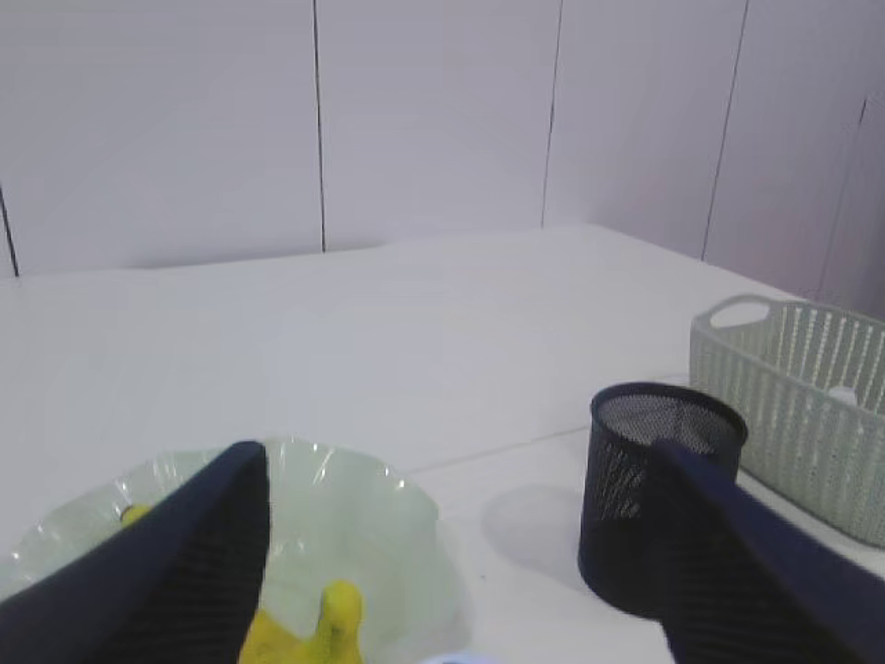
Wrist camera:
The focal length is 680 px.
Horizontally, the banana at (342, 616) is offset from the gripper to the left.
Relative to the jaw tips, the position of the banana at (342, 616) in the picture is lower.
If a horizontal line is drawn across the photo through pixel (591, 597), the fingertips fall above it.
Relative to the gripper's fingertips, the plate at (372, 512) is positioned 4.6 cm left, 18.8 cm down and 23.7 cm forward.
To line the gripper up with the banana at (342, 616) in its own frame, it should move 4.1 cm left and 12.8 cm down.
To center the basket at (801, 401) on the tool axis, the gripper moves 22.8 cm right and 14.2 cm down.
